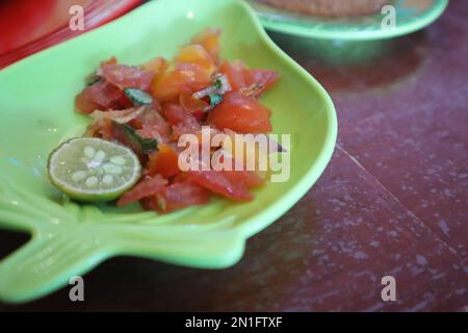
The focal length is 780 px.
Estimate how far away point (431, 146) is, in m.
0.38
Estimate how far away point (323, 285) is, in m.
0.30
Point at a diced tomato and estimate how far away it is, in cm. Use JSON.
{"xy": [177, 197], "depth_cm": 31.0}
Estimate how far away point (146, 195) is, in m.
0.31
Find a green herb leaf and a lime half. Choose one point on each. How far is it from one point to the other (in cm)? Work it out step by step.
Green herb leaf: pixel (140, 139), depth ≈ 33.1 cm
Lime half: pixel (94, 169), depth ≈ 31.6 cm
Difference across the image ≈ 2.1 cm
Depth difference = 33.1 − 31.6 = 1.5 cm
Total distance = √(difference across the image² + depth difference²) = √(2.1² + 1.5²) = 2.6 cm
